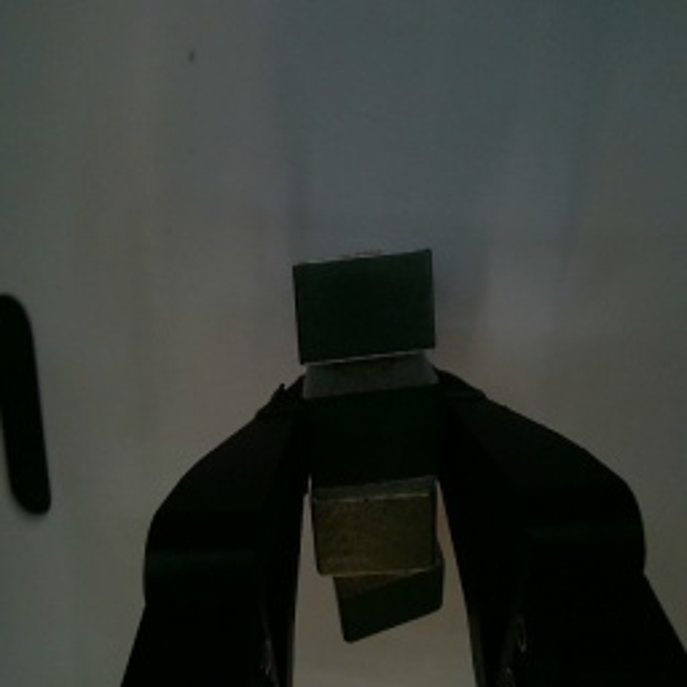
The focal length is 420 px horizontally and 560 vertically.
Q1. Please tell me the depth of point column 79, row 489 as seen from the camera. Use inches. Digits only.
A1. 7.3

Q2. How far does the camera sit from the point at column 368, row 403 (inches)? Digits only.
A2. 4.0

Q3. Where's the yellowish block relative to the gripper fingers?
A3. The yellowish block is between the two black gripper fingers.

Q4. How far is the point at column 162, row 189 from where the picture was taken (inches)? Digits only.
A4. 6.4

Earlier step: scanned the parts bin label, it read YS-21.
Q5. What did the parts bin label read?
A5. The parts bin label read YS-21.

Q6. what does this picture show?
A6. A dim wrist-camera view of a black two-finger gripper around a line of small dark green and yellowish blocks over a pale surface.

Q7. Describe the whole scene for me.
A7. Two black gripper fingers reach up from the bottom of a dim image, with a column of dark green and yellowish blocks between and just past them. The background is a plain pale grey surface with faint streaks. A dark rounded bar shape sits at the left edge.

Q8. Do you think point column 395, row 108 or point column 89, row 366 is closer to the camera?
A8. point column 395, row 108

